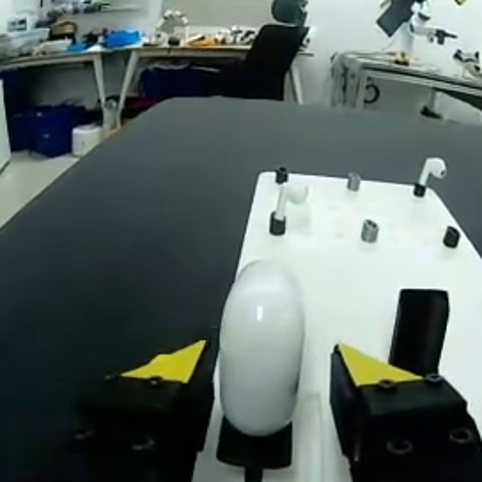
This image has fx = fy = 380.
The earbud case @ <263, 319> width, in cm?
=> 2.2 centimeters
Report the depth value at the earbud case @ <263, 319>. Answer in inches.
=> 3.7 inches
